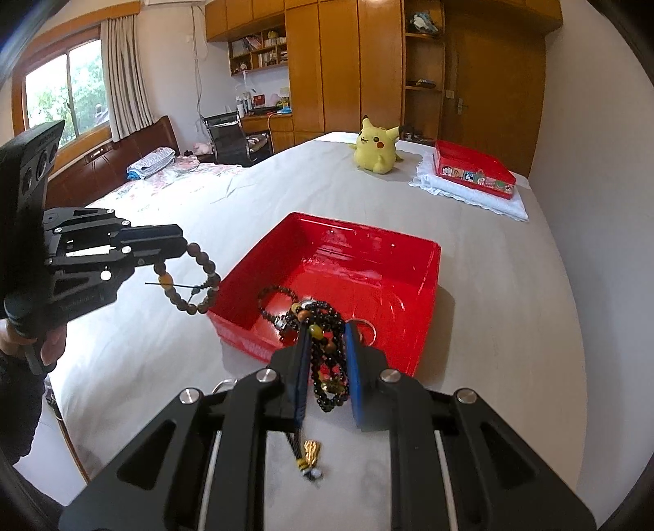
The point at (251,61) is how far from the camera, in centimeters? 224 cm
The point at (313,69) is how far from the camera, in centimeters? 174 cm
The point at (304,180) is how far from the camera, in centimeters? 67 cm
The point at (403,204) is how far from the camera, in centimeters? 55 cm
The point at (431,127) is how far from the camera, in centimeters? 190 cm
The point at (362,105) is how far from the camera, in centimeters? 182 cm
